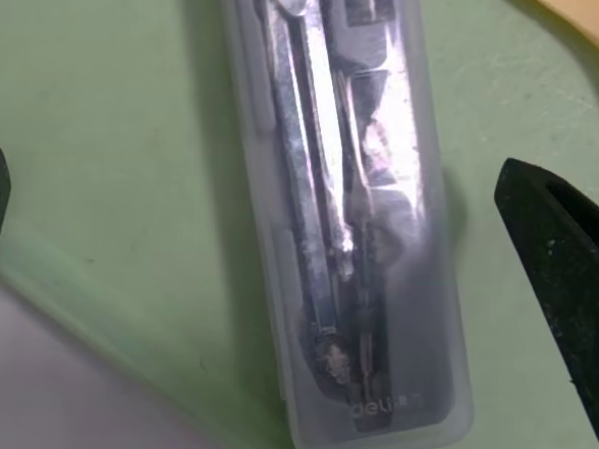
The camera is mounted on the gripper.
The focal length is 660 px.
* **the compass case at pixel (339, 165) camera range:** 13 cm
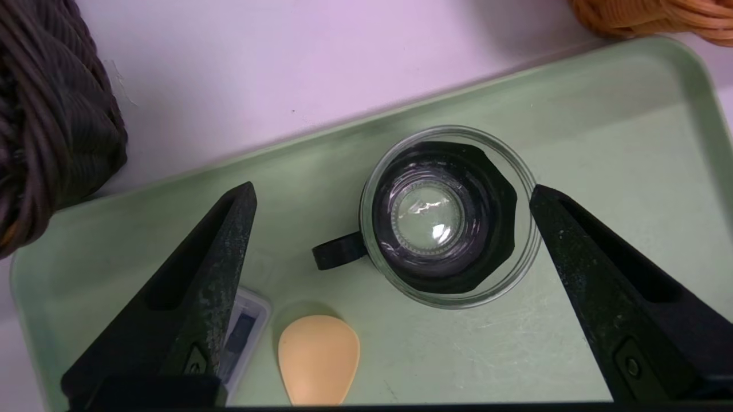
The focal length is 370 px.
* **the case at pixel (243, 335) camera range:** 18 cm
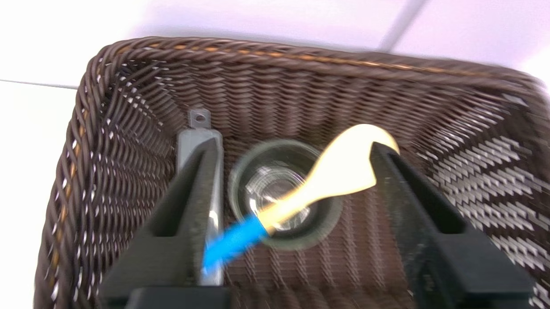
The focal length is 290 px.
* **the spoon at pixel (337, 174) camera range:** 19 cm
